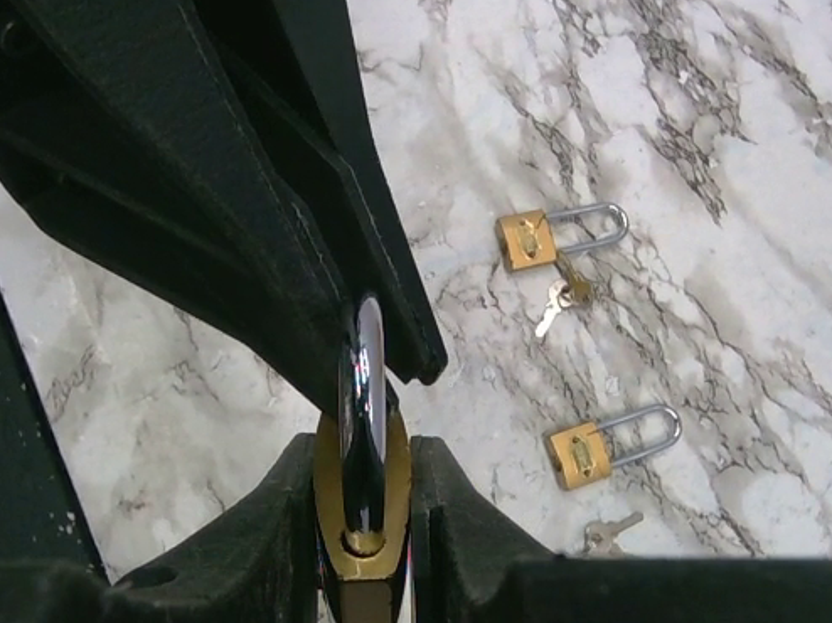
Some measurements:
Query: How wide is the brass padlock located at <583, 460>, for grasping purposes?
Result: 0.025 m
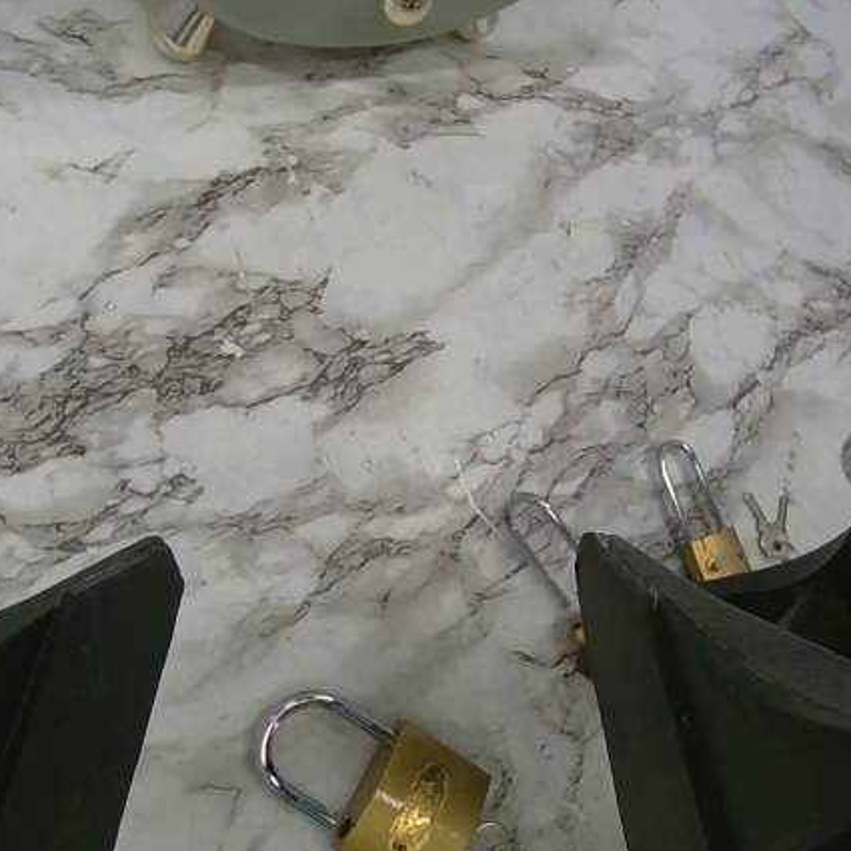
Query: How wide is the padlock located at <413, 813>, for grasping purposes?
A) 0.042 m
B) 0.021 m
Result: A) 0.042 m
